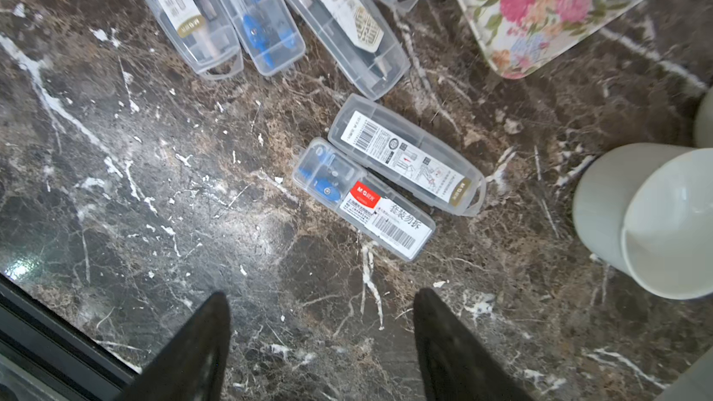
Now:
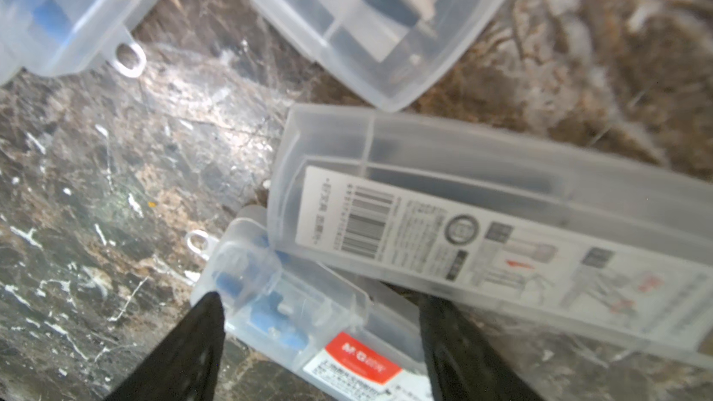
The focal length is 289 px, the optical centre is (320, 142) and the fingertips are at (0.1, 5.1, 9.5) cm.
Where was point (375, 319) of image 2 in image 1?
[369, 175]
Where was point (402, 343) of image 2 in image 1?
[380, 185]
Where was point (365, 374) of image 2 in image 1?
[366, 203]
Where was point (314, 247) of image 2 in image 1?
[346, 141]
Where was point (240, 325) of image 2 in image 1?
[313, 187]
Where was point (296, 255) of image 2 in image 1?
[339, 147]
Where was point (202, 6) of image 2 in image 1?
[316, 61]
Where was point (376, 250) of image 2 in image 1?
[367, 146]
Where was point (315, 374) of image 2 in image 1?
[344, 209]
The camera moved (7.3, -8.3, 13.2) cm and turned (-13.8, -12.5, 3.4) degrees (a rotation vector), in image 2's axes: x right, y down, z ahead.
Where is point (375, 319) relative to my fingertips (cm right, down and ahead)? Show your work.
Same point in image 1: (369, 175)
Lens distortion: small
Corrected for the turn = (369, 175) rotated by (13.8, 12.5, -3.4) degrees = (438, 100)
Shift in y = 100 - 319 = -219 px
Pixels from centre = 100 - 142 = -42 px
Depth = (focal length * move down - pixels from centre * move ahead) / shift = (289 * (-8.3) - (-42) * 13.2) / (-219) = (-2398.7 - (-554.4)) / (-219) = -1844.3 / (-219) = 8.4 cm
Right of the camera ≈ 1.6 cm
Down from the camera ≈ 4.8 cm
From the fingertips = (right, down, depth) - fingertips = (1.6, 4.8, 8.4) - (0.1, 5.1, 9.5) = (1.5, -0.3, -1.1) cm
Between the fingers? yes
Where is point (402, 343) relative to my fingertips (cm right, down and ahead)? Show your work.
Same point in image 1: (380, 185)
Lens distortion: small
Corrected for the turn = (380, 185) rotated by (13.8, 12.5, -3.4) degrees = (450, 109)
Shift in y = 109 - 343 = -234 px
Pixels from centre = 109 - 142 = -33 px
Depth = (focal length * move down - pixels from centre * move ahead) / shift = (289 * (-8.3) - (-33) * 13.2) / (-234) = (-2398.7 - (-435.6)) / (-234) = -1963.1 / (-234) = 8.4 cm
Right of the camera ≈ 2.4 cm
Down from the camera ≈ 5.5 cm
From the fingertips = (right, down, depth) - fingertips = (2.4, 5.5, 8.4) - (0.1, 5.1, 9.5) = (2.3, 0.4, -1.1) cm
Between the fingers? maybe
